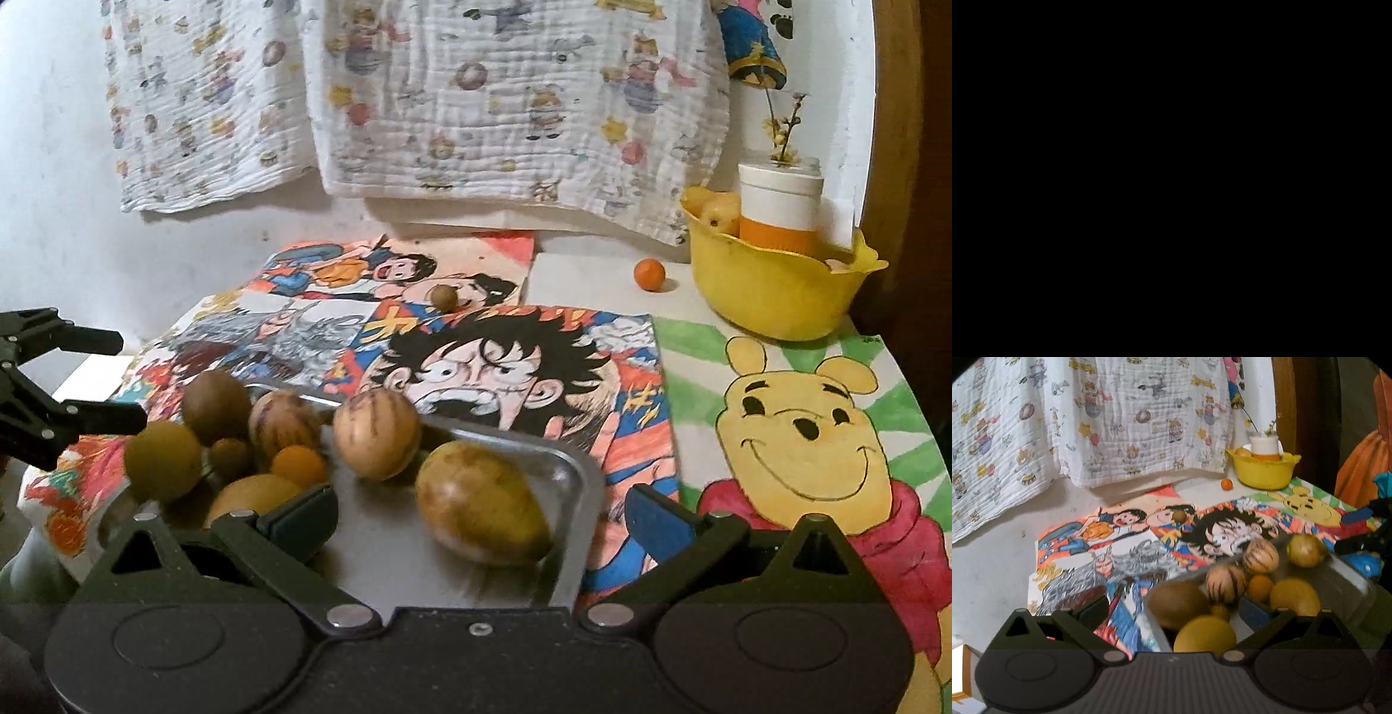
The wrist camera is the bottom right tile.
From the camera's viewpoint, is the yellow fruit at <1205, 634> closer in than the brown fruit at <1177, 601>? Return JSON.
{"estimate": true}
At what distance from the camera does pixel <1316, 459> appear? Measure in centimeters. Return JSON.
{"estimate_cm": 60.7}
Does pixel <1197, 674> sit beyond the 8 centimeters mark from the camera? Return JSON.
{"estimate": false}
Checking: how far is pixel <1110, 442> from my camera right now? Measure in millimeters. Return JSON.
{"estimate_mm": 390}
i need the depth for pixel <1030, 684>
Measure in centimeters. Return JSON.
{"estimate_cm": 3.6}
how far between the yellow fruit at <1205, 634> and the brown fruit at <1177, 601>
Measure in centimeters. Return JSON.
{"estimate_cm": 5.3}
